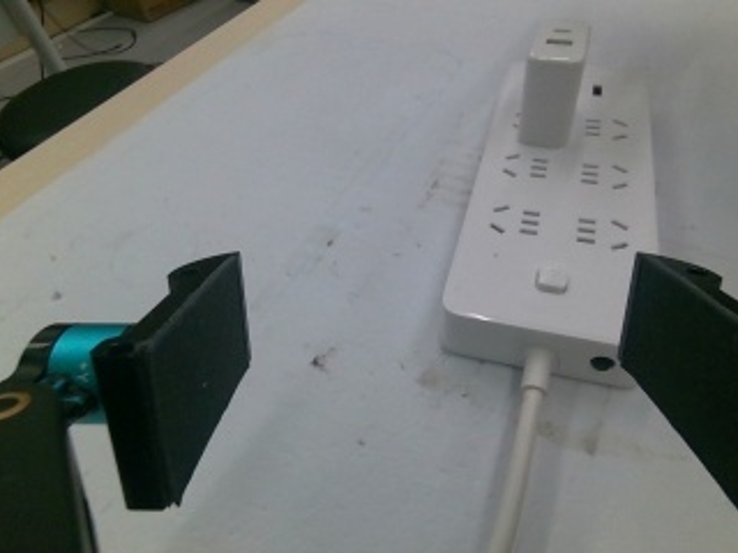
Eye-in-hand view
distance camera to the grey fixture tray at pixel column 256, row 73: not in the image
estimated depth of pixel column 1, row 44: 91 inches
